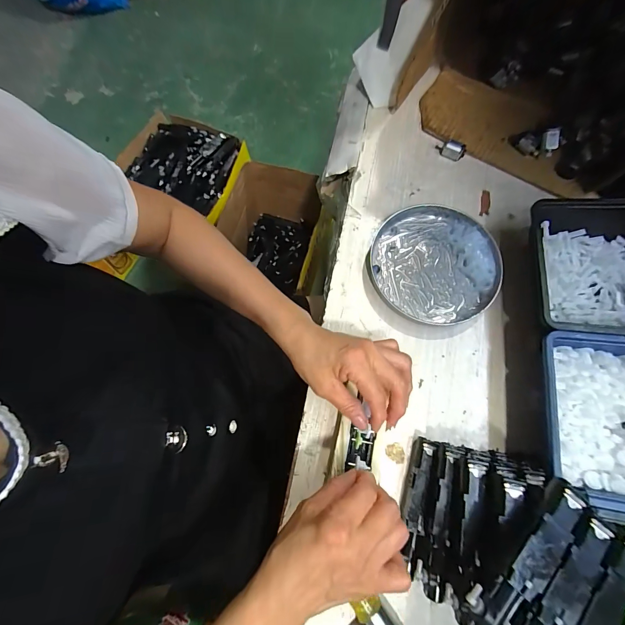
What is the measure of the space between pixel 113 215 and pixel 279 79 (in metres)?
1.46

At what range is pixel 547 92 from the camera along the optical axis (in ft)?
1.42

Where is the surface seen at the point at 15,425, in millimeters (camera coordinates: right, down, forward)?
(-139, 52, 148)

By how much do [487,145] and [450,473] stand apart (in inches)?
16.04

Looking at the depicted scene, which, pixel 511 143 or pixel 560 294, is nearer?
pixel 560 294

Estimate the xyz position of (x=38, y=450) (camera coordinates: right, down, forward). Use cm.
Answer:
(-14.4, 7.3, 16.7)

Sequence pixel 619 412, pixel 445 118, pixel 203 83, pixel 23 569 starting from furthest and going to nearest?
pixel 203 83, pixel 445 118, pixel 619 412, pixel 23 569

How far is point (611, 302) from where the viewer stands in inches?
13.86

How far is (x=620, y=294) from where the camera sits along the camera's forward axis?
1.167 feet

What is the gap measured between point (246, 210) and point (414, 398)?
0.72 metres

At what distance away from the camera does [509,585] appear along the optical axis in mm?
215

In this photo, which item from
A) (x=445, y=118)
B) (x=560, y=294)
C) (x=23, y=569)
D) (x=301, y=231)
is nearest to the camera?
(x=23, y=569)

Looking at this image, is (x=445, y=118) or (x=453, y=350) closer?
(x=453, y=350)

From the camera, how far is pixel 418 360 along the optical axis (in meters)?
0.35

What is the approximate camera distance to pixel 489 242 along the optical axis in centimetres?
36.9

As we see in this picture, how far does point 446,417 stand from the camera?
13.15 inches

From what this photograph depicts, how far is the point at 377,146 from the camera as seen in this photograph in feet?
1.42

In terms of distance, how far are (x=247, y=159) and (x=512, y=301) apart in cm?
64.9

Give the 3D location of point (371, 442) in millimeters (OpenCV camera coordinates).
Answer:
(57, 125, 306)

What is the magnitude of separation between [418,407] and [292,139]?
4.281 feet

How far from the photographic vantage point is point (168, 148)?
76.8cm

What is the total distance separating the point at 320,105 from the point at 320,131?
0.406 feet

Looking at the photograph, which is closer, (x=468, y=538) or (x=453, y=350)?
(x=468, y=538)
